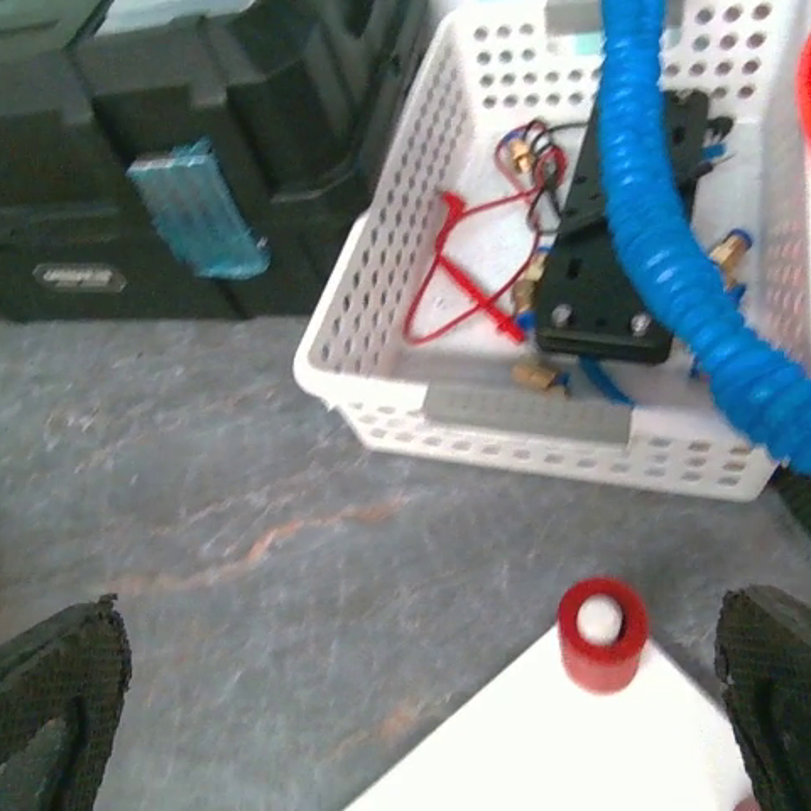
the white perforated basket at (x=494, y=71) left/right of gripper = right
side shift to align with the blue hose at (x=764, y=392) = 112 millimeters to the right
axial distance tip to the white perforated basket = 414 millimeters
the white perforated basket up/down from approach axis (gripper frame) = 73 millimeters up
